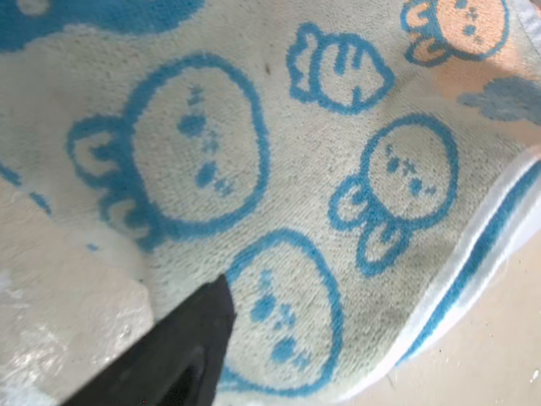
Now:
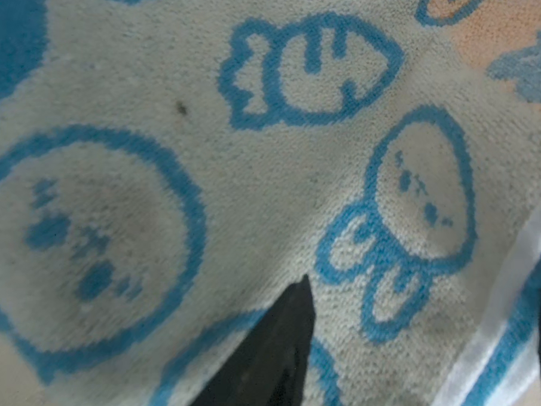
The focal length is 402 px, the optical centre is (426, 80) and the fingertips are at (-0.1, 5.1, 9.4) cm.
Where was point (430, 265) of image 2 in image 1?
[411, 223]
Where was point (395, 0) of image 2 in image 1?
[396, 41]
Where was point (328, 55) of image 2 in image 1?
[349, 64]
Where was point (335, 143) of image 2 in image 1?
[345, 129]
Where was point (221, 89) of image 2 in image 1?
[288, 65]
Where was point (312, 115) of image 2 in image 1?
[334, 103]
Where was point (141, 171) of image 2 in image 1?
[244, 103]
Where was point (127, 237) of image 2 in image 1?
[227, 149]
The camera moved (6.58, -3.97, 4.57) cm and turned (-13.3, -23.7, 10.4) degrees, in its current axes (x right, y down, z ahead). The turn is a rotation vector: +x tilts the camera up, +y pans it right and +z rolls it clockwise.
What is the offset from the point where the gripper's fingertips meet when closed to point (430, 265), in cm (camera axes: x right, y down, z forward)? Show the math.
Match in image 1: (411, 223)
Lens distortion: small
Corrected for the turn = (411, 223) rotated by (13.3, 23.7, -10.4) degrees = (600, 116)
Disparity in x = 600 - 430 = 170 px
Pixels from centre = 600 - 426 = 174 px
Depth = (focal length * move right - pixels from centre * move ahead) / disparity = (402 * 6.58 - 174 * 4.57) / 170 = (2645.16 - 795.18) / 170 = 1849.98 / 170 = 10.9 cm
Right of the camera: about 0.1 cm
Down from the camera: about 4.7 cm
Offset = (right, down, depth) - fingertips = (0.1, 4.7, 10.9) - (-0.1, 5.1, 9.4) = (0.2, -0.4, 1.5) cm
Between the fingers? no
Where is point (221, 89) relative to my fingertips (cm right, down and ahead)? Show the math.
Match in image 1: (288, 65)
Lens distortion: small
Corrected for the turn = (288, 65) rotated by (13.3, 23.7, -10.4) degrees = (449, -18)
Disparity in x = 449 - 221 = 228 px
Pixels from centre = 449 - 426 = 23 px
Depth = (focal length * move right - pixels from centre * move ahead) / disparity = (402 * 6.58 - 23 * 4.57) / 228 = (2645.16 - 105.11) / 228 = 2540.05 / 228 = 11.1 cm
Right of the camera = (x - centre x) * depth / focal length = (221 - 426) * 11.1 / 402 = -5.7 cm
Down from the camera = (y - centre y) * depth / focal length = (89 - 80) * 11.1 / 402 = 0.2 cm
Offset = (right, down, depth) - fingertips = (-5.7, 0.2, 11.1) - (-0.1, 5.1, 9.4) = (-5.6, -4.9, 1.7) cm
Between the fingers? no
